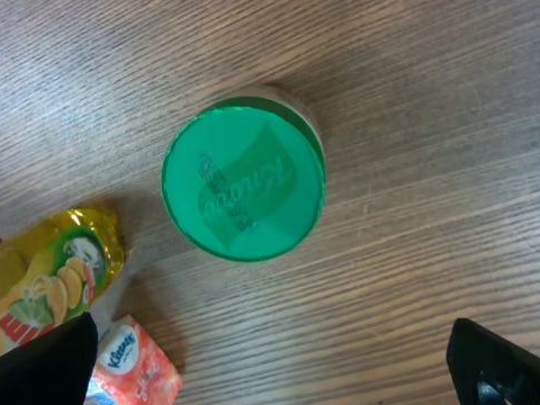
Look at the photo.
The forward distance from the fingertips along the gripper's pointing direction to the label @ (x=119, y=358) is 11.0 centimeters.
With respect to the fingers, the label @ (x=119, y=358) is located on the left.
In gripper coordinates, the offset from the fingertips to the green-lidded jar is 1.1 centimeters left, 2.7 centimeters up and 6.1 centimeters forward.
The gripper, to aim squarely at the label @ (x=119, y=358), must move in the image down.
